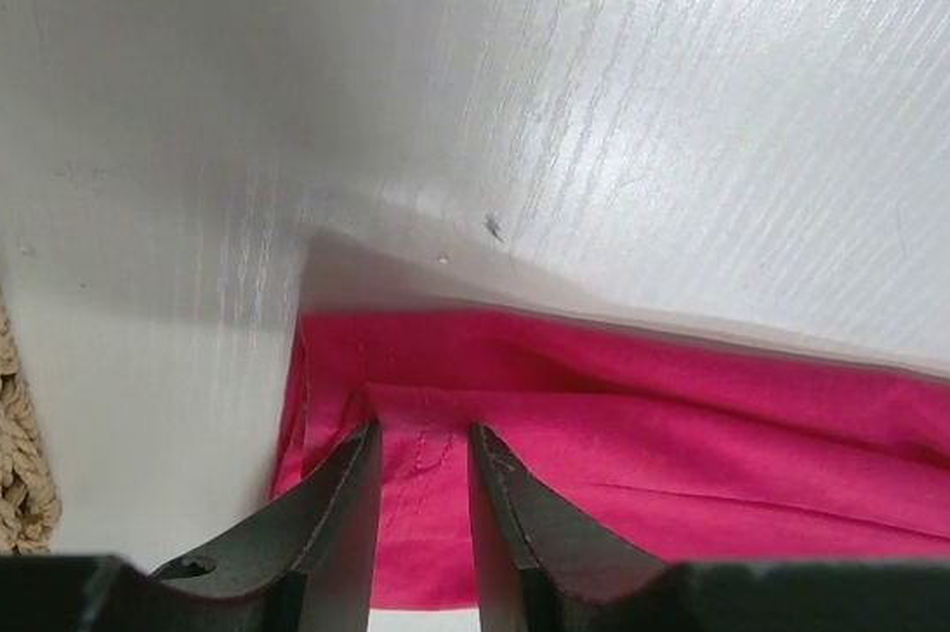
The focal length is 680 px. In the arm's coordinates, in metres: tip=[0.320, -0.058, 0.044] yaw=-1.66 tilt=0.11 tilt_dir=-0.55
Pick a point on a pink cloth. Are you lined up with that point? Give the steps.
Pink cloth: at (705, 452)
Spot straight below the gripper: (420, 410)
Gap right in the image ≈ 0.072 m
Gap up in the image ≈ -0.022 m
Image right, in the arm's axes = (cos(yaw), sin(yaw)) = (cos(-1.66), sin(-1.66)) = (-0.089, -0.996)
Image up, in the arm's axes = (-sin(yaw), cos(yaw)) = (0.996, -0.089)
Move = gap right × image right + gap up × image up = 0.072 × (-0.089, -0.996) + (-0.022) × (0.996, -0.089) = (-0.028, -0.070) m
Target = tip + move = (0.320, -0.058) + (-0.028, -0.070) = (0.292, -0.128) m
Length of the move = √((-0.028)² + (-0.070)²) = 0.075 m
Lined up (within 0.02 m)? 0.075 ≥ 0.02, so no
